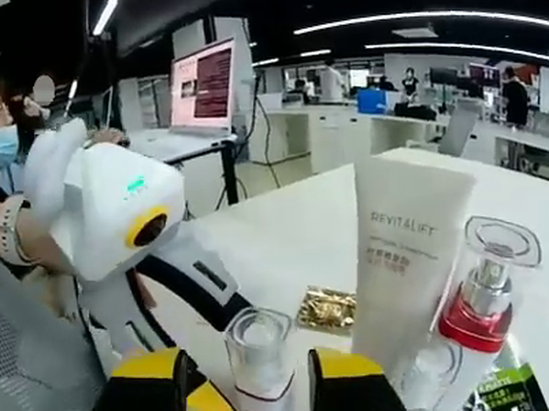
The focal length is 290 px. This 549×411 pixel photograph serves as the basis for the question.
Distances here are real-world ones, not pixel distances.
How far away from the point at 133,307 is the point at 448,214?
0.171 meters

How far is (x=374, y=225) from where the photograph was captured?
0.135m

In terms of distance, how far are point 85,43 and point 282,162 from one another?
2.888 m

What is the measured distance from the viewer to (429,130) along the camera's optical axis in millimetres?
2552

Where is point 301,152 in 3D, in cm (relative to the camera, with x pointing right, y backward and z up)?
(35.9, -372.0, 68.5)

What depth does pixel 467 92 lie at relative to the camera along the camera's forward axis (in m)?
3.600

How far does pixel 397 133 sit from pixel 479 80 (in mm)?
2497

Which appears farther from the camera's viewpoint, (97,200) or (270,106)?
(270,106)

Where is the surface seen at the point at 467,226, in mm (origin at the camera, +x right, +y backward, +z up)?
(85, -107, -8)

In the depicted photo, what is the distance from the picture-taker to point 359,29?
4.317 metres

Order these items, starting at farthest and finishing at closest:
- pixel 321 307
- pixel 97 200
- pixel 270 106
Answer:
pixel 270 106 → pixel 321 307 → pixel 97 200

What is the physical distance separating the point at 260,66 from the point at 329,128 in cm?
272.2

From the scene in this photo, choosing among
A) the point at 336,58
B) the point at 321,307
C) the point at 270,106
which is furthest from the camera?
the point at 336,58

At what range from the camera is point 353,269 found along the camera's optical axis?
36.6 cm

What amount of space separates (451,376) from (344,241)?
0.352 metres

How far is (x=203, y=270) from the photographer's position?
187 millimetres

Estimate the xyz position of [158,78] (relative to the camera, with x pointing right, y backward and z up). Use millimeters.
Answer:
(-1967, -4416, 2241)

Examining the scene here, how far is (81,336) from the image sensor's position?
250mm

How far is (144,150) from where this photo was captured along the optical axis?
650mm

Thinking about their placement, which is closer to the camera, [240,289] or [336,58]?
[240,289]

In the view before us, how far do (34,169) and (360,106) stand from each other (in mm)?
2857

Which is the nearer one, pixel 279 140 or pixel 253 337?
pixel 253 337

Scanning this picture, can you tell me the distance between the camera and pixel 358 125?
254.4 centimetres
